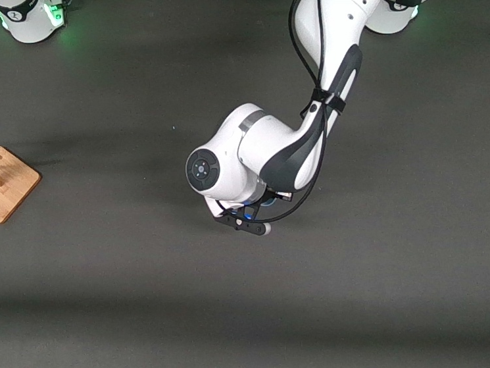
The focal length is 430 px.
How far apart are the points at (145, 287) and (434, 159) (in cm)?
78.8
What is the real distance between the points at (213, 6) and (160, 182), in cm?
55.8
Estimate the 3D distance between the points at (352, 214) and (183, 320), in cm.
47.8
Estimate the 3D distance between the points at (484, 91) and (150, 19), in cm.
94.1
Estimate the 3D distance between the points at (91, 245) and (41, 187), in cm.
20.5
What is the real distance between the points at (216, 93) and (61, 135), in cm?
43.7
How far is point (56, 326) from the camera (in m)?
0.987
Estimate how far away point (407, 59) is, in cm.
119.4
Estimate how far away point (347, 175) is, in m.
1.083
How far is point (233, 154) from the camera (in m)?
0.708
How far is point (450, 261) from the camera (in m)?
0.999
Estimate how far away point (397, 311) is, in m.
0.967
